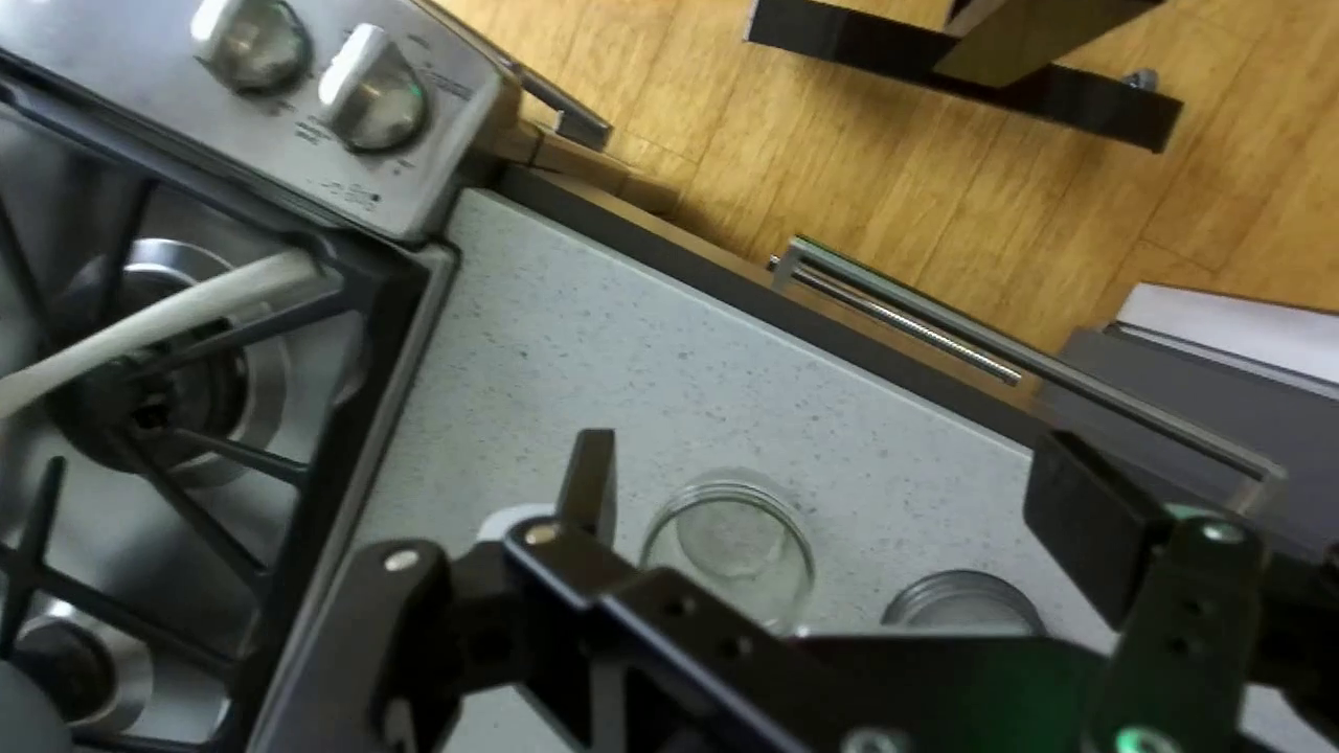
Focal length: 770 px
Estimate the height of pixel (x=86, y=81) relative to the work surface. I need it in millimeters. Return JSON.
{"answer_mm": 33}
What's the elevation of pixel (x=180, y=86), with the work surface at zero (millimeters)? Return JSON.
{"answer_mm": 27}
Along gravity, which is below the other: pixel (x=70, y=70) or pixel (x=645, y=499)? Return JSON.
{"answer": "pixel (x=645, y=499)"}
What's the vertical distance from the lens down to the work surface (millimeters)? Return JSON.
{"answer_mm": 404}
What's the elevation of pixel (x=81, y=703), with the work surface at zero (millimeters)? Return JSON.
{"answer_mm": 38}
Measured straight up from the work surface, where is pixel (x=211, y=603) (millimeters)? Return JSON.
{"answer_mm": 26}
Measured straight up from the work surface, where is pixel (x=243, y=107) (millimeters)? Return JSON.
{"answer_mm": 26}
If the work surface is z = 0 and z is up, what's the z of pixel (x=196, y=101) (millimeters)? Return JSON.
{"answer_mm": 28}
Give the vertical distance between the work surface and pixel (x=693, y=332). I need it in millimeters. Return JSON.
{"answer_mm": 0}
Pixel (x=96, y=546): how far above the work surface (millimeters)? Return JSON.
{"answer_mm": 21}
